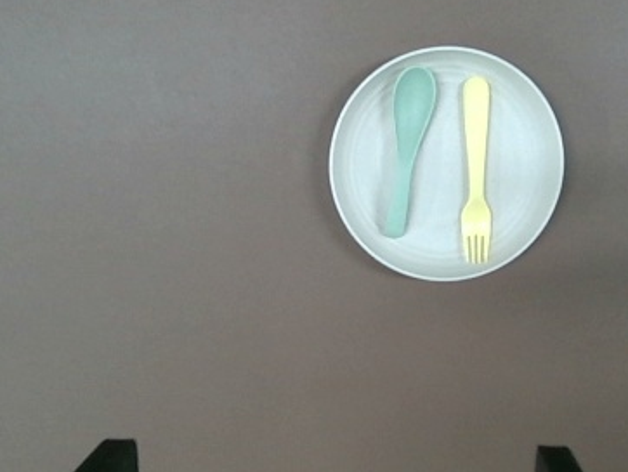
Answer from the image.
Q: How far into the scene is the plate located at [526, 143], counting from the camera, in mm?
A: 587 millimeters
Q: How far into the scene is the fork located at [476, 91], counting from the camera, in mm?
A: 574 millimeters
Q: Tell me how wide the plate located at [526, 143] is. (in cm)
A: 20.1 centimeters
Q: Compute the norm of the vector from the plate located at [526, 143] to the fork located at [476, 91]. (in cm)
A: 6.4 centimeters
